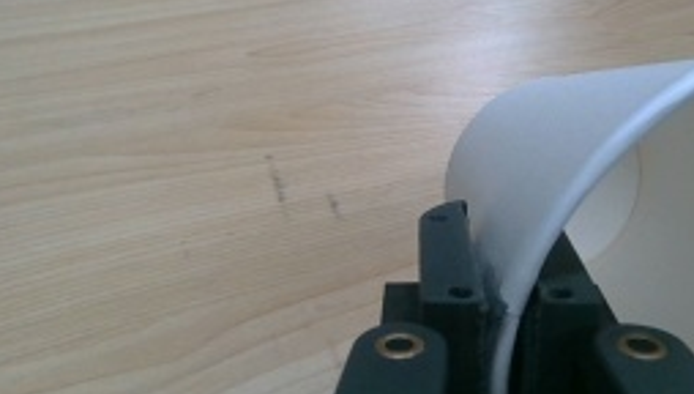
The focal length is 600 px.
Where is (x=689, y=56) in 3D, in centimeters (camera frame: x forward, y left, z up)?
(34.9, -21.4, 8.8)

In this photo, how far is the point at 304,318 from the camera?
8.96 inches

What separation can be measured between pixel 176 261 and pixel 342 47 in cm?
16.3

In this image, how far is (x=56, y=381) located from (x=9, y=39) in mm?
213

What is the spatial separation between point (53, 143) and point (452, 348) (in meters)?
0.262

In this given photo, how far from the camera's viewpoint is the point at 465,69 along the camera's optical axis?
1.095 ft

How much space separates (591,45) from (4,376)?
0.338 m

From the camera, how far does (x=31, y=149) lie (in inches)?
11.34

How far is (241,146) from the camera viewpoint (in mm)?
291

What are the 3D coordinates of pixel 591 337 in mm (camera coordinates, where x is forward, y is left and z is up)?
(73, -32, -18)

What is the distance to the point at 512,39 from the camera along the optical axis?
1.166 ft

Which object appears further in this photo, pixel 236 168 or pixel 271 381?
pixel 236 168

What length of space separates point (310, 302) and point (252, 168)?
0.077m

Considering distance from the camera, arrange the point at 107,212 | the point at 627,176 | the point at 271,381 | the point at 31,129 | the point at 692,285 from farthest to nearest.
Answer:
the point at 31,129 → the point at 107,212 → the point at 271,381 → the point at 627,176 → the point at 692,285

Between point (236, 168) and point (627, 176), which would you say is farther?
point (236, 168)

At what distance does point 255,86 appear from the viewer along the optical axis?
32.1 cm

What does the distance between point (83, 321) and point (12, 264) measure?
4.2cm

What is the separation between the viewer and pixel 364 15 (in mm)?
369

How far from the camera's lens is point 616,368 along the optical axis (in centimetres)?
6.4

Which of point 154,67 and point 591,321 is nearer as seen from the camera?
point 591,321

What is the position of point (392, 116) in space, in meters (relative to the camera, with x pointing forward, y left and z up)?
(0.306, -0.024, 0.041)

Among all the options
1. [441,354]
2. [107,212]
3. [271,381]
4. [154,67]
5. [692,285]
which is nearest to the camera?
[441,354]

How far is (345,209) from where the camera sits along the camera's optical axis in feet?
0.866
